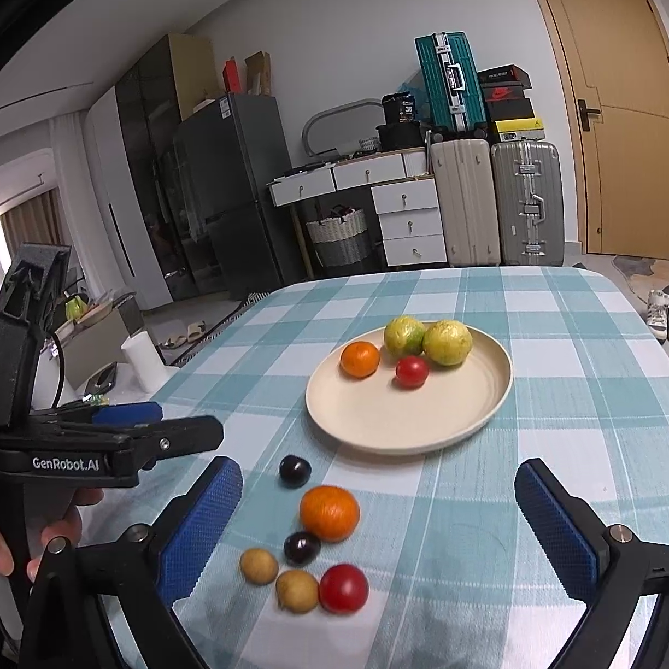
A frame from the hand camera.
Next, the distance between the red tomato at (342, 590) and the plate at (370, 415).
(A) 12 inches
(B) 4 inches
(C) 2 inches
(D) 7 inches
(D)
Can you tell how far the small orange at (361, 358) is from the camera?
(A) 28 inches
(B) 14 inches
(B)
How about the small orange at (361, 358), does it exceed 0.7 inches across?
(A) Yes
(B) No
(A)
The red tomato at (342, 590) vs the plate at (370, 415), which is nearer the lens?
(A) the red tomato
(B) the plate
(A)
